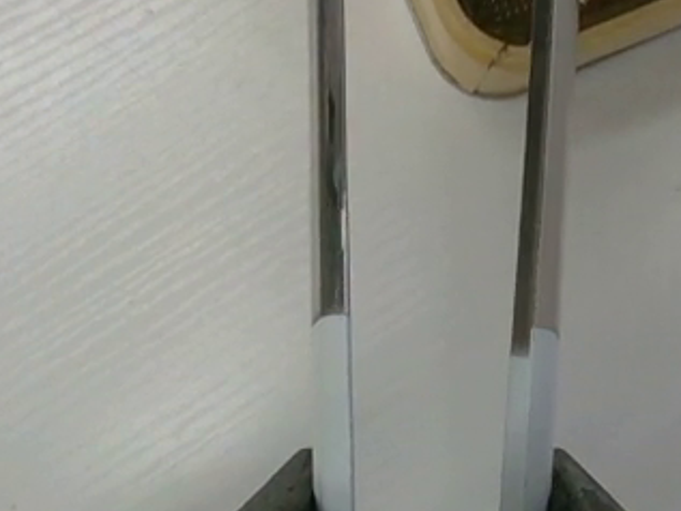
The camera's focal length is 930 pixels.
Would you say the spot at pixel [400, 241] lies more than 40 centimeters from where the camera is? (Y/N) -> N
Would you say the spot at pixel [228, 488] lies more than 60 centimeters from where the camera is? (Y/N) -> N
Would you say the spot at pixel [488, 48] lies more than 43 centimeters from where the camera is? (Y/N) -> N
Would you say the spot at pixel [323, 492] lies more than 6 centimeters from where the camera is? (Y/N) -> Y
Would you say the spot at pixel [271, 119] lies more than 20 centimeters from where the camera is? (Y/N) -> Y
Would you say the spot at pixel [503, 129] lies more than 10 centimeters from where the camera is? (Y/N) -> Y
